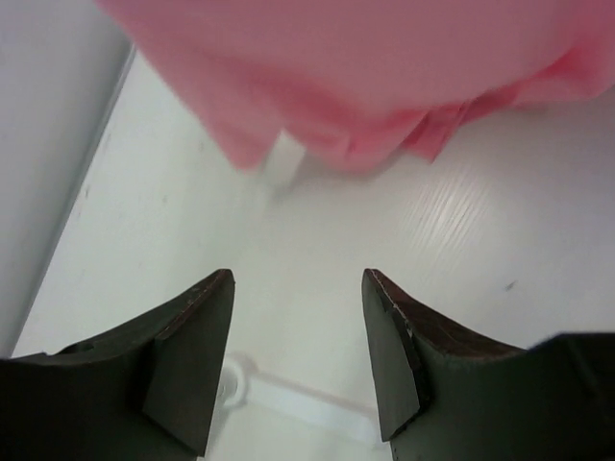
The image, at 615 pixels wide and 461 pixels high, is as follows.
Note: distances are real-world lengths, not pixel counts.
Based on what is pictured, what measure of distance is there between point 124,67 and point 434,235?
504mm

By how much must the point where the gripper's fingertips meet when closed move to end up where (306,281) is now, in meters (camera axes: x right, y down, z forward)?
(0.003, 0.039, 0.266)

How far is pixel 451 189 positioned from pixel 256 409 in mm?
318

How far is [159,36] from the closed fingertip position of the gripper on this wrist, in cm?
17.7

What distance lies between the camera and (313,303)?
0.410 metres

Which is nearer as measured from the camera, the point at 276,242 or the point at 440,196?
the point at 440,196

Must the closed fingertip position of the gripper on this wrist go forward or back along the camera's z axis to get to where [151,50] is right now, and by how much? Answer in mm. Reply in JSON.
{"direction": "forward", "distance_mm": 91}

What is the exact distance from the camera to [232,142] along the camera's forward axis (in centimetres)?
34.8

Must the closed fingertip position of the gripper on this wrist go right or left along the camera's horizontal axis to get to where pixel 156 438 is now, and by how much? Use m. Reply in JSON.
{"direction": "left", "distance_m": 0.027}

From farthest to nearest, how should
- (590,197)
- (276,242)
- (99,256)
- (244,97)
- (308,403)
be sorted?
1. (99,256)
2. (276,242)
3. (308,403)
4. (590,197)
5. (244,97)

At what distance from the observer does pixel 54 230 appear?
59.7 centimetres

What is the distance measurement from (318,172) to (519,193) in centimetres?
20.0

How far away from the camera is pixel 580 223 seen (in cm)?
32.3

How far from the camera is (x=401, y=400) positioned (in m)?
0.086

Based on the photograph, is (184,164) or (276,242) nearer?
(276,242)

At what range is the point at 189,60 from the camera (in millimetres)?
253

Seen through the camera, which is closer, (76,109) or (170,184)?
(170,184)

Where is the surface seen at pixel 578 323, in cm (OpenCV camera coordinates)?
(23.1, 7.9, 31.8)

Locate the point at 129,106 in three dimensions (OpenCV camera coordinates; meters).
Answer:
(-0.258, -0.179, 0.542)

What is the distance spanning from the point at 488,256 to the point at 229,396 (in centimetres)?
30.2

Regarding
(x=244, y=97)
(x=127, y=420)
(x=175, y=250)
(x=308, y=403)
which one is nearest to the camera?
(x=127, y=420)

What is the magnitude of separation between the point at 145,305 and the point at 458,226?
40.0cm

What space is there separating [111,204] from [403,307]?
0.538m

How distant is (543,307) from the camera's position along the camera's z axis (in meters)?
0.329

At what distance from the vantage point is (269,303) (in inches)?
16.93

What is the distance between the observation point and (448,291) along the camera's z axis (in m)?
0.359

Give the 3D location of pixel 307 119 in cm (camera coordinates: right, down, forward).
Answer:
(-0.1, -9.3, 31.7)
